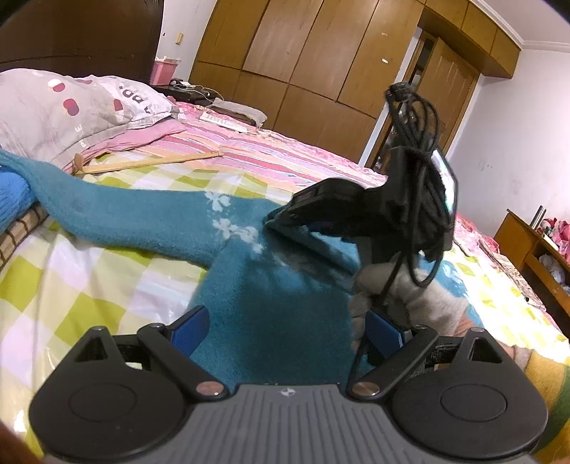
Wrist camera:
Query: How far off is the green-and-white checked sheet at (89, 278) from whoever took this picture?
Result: About 7.9 inches.
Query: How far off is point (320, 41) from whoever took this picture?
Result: About 65.4 inches.
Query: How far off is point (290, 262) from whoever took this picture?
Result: About 12.3 inches.
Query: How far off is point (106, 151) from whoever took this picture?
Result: About 16.2 inches.
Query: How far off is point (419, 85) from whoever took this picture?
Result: About 82.2 inches.
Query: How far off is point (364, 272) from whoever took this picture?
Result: About 7.5 inches.
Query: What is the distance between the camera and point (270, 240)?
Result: About 13.1 inches.
